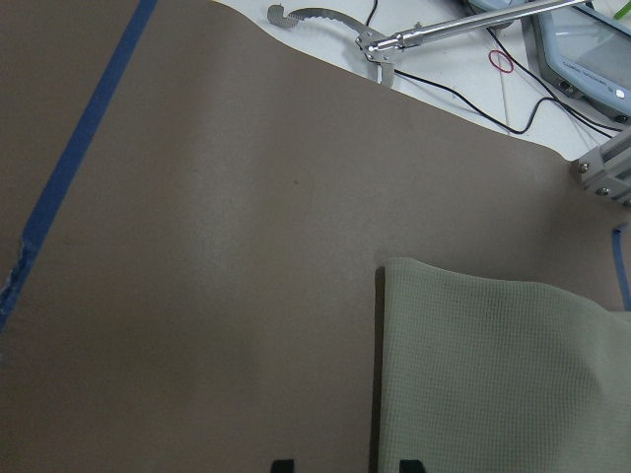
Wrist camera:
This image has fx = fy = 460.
Which is the more faraway one, the spot at [97, 39] or the spot at [48, 267]?

The spot at [97, 39] is deeper.

So how far away from us is the spot at [428, 152] in this picture?

The camera is 13.6 in from the spot at [428, 152].

How much more remote from the camera is the spot at [626, 60] than the spot at [232, 111]?

17.9 in.

